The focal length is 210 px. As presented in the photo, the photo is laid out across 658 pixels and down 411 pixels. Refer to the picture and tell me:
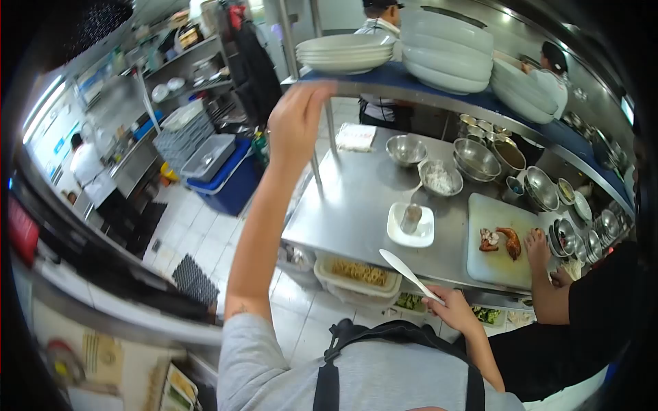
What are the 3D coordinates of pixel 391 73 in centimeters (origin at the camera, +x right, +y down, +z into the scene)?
(15.2, -35.4, 42.6)

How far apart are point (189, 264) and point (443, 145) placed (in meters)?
2.514

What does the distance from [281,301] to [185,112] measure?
184.5 centimetres

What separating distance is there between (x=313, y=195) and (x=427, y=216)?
1.417ft

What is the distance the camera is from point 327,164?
0.877m

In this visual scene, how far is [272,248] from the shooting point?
30.0 centimetres

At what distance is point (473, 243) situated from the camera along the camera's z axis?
557mm

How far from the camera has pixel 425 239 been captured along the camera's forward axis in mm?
587

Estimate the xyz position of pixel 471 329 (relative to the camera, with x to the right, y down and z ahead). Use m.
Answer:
(0.262, 0.212, 0.283)

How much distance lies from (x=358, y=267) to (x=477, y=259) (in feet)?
1.676

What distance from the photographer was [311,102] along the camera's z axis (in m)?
0.239

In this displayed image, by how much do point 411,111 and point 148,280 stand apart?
8.907 feet

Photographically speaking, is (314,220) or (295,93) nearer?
(295,93)

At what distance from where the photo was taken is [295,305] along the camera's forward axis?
53.19 inches

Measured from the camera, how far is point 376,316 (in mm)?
1276

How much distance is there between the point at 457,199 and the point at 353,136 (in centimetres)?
53.9

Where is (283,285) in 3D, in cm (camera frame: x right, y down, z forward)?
(-35.0, 52.5, 147.6)

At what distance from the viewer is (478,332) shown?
27.3 cm

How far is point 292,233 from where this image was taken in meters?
0.714
